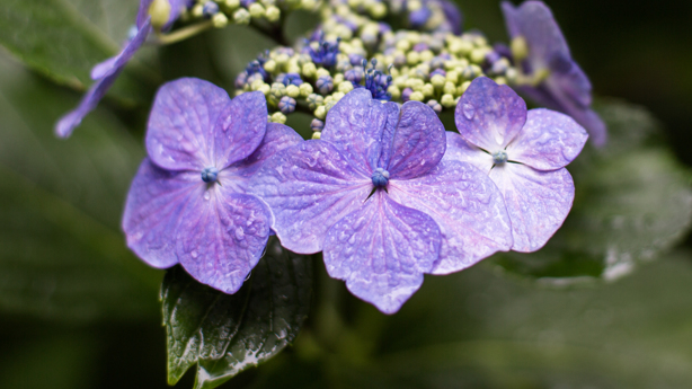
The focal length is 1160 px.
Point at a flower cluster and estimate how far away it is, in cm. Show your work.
Location: (357, 130)
Opposite edges: (67, 116), (597, 139)
Apparent size = sqrt((597 - 67)^2 + (139 - 116)^2) = 530 px
True size: about 10.2 cm
Distance from the camera = focal length * true size / apparent size = 1160 * 10.2 / 530 = 22.3 cm
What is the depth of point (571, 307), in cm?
33.9
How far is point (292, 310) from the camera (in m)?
0.225
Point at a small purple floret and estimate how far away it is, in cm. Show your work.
Location: (391, 211)
Opposite edges: (273, 162), (508, 245)
Apparent size = sqrt((508 - 273)^2 + (245 - 162)^2) = 249 px
True size: about 4.6 cm
Distance from the camera = focal length * true size / apparent size = 1160 * 4.6 / 249 = 21.4 cm
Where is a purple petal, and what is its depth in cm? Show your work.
Location: (555, 63)
Opposite edges: (504, 0), (600, 146)
Apparent size = sqrt((600 - 504)^2 + (146 - 0)^2) = 175 px
True size: about 3.8 cm
Distance from the camera = focal length * true size / apparent size = 1160 * 3.8 / 175 = 25.2 cm
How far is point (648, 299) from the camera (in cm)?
33.7
